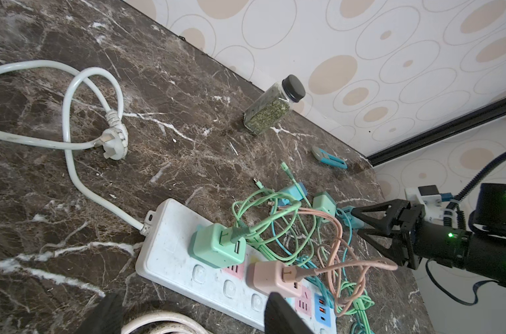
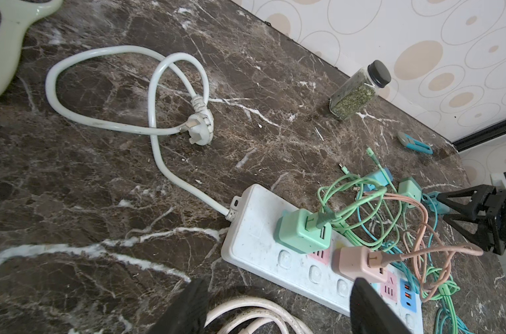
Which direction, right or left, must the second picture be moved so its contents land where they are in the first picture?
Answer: Left
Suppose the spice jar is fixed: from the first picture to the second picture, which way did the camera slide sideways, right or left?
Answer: Left
